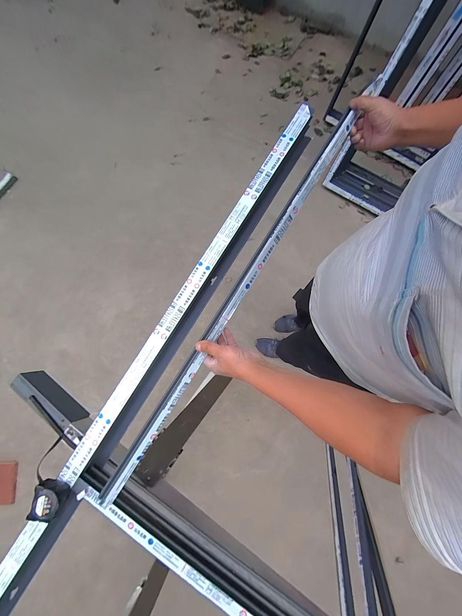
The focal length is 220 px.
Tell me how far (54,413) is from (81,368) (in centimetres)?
92.7

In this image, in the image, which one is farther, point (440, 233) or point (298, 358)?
point (298, 358)

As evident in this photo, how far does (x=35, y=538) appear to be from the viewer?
0.501m

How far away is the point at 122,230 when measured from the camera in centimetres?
167.5

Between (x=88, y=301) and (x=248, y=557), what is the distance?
1.493 m

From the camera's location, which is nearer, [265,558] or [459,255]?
[459,255]

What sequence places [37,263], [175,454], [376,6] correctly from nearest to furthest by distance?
[175,454], [376,6], [37,263]

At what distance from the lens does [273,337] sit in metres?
1.388

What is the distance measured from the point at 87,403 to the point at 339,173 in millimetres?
2224

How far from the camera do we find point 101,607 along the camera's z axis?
119.5 cm

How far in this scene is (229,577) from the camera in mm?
501

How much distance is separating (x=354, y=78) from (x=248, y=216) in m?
2.288

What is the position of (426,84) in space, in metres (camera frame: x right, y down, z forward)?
(1.194, -1.369, 1.369)

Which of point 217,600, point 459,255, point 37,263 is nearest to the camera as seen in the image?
point 459,255

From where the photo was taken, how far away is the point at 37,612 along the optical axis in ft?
3.522

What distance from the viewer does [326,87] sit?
181.5 centimetres

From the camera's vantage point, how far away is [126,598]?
1227 mm

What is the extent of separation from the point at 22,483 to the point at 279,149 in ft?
6.927

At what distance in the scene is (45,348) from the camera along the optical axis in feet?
4.773

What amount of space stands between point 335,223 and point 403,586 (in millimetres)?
2154

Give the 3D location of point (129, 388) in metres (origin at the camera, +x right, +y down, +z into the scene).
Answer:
(-0.248, 0.195, 0.545)

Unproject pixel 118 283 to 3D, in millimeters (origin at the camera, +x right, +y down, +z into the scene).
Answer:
(-762, -169, 1517)

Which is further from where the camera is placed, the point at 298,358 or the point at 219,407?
the point at 219,407
